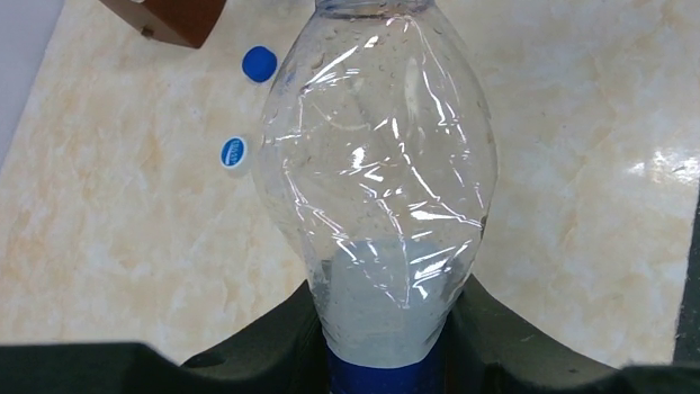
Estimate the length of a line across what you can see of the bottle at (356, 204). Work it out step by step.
Physical size ≈ 4.4 cm
Endpoints: (266, 204), (488, 204)
Apparent size = 488 − 266 = 222 px
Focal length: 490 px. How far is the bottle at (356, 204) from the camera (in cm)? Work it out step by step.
Distance = focal length × physical size ÷ apparent size = 490 × 4.4 ÷ 222 = 9.7 cm
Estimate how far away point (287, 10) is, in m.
0.437
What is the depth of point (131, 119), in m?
0.491
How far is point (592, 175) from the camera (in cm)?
29.5
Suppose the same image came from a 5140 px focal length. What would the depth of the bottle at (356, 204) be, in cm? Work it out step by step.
Distance = focal length × physical size ÷ apparent size = 5140 × 4.4 ÷ 222 = 101.9 cm
